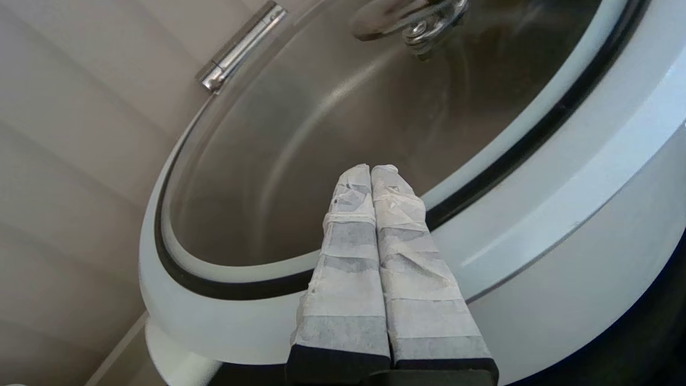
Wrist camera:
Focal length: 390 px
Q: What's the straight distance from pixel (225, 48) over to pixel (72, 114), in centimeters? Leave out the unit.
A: 15.3
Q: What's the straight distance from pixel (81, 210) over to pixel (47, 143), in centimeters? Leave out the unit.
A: 6.7
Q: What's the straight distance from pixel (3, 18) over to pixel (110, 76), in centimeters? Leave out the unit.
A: 7.7
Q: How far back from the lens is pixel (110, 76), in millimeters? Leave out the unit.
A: 343
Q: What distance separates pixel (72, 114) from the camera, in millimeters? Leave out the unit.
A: 335
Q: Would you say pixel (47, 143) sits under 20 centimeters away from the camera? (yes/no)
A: no
